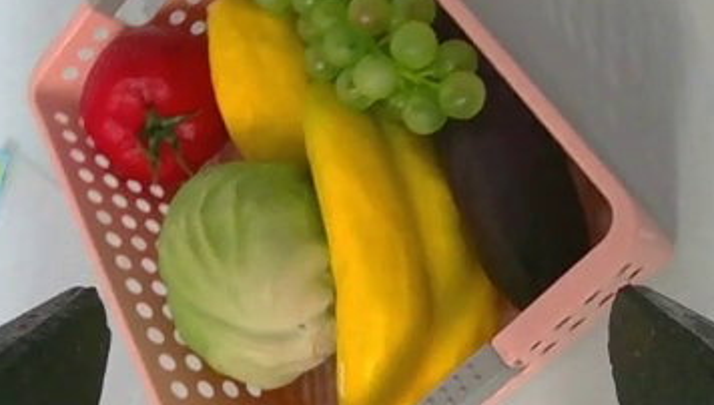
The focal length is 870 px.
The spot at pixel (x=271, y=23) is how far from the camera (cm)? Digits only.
41.7
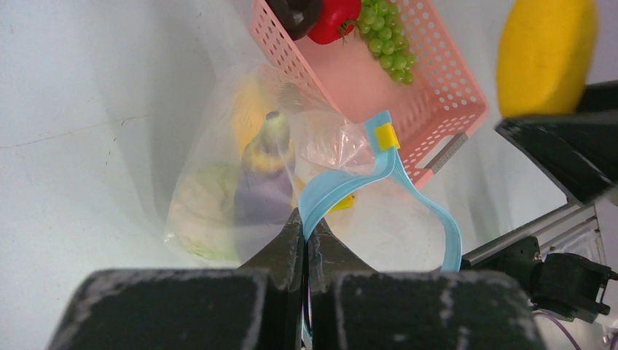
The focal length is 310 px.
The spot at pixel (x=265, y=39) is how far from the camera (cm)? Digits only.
37.4
